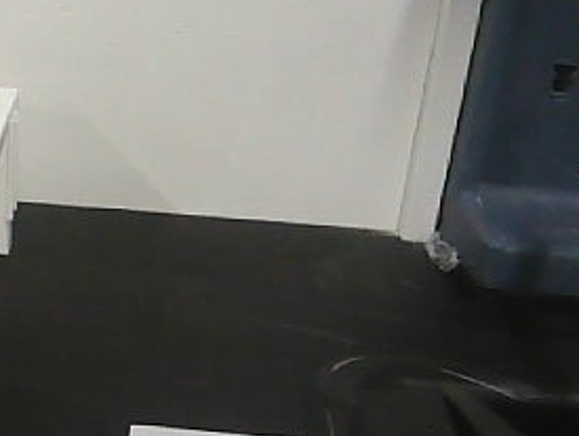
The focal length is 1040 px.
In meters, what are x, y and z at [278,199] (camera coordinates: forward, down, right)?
(0.802, -0.014, -0.008)

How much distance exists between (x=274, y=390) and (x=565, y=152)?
11.75 inches

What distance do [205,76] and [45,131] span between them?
0.415 feet

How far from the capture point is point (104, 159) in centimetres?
77.7

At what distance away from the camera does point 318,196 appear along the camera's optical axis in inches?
31.64

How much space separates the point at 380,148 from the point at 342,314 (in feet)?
0.501

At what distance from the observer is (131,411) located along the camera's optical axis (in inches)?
22.41

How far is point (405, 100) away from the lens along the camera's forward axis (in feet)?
2.543

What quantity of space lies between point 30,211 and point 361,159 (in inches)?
9.89

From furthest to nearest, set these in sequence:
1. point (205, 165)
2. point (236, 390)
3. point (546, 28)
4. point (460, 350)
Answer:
point (205, 165) > point (546, 28) > point (460, 350) > point (236, 390)

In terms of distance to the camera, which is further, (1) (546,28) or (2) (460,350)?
(1) (546,28)

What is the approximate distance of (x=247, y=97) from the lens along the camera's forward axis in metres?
0.765

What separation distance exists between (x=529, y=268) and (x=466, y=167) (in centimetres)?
9.6

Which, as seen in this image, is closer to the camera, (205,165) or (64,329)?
(64,329)

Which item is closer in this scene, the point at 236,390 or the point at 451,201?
the point at 236,390

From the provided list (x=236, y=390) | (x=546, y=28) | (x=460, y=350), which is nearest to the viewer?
(x=236, y=390)

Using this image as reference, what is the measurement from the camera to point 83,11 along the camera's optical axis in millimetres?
728

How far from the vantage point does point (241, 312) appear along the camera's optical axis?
26.71 inches

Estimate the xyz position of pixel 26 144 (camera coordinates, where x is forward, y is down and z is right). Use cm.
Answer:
(76.7, -5.5, -19.6)

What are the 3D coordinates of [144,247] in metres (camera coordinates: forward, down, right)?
(0.745, 0.022, -0.104)

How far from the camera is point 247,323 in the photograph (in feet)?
2.194

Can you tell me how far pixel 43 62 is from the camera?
0.741 meters

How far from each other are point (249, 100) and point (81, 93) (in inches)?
4.86
